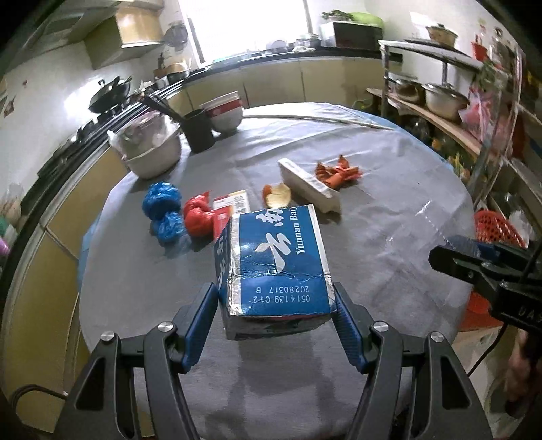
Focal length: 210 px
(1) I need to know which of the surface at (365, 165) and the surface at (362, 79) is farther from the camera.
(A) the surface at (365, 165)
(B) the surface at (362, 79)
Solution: B
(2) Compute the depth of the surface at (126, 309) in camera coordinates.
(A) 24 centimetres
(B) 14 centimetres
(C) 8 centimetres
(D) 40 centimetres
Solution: A
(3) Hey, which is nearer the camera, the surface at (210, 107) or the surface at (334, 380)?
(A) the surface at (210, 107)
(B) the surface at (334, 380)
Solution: B
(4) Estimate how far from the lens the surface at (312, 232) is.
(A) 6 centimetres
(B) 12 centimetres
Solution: B
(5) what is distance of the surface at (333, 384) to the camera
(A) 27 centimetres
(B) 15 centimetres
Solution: B
